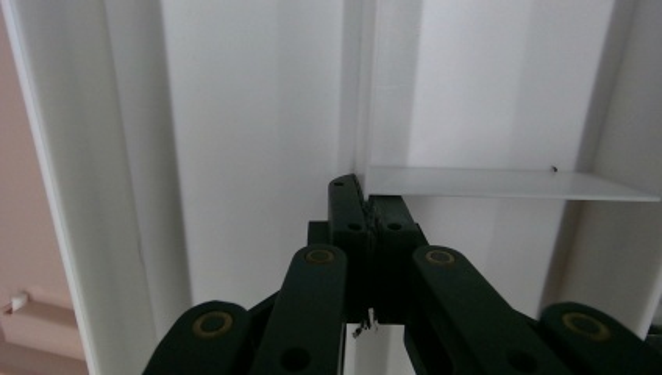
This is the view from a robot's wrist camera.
**Question:** Check the photo: how much farther is the spot at pixel [497, 35] than the spot at pixel [464, 355], in centimetres? Round it. Digits only.
**Answer:** 6

**Question:** I want to know how far the spot at pixel [528, 277] is from the camera. Answer in centimetres. Round it. Digits only.
**Answer:** 16

**Question:** How far into the scene is the thin white divider seen at [500, 183], counting from the camera, in centimetres? Round it. Digits only.
**Answer:** 12

**Question:** Pick the nearer of the spot at pixel [391, 207] and the spot at pixel [277, 180].
**Answer:** spot at pixel [391, 207]

**Question:** What depth does the camera see the spot at pixel [372, 233] at, in centimetres? Round it. Digits only.
**Answer:** 8

**Question:** Checking: how far is the spot at pixel [195, 260] from my camera right now, in centimetres? Round it. Digits only.
**Answer:** 17

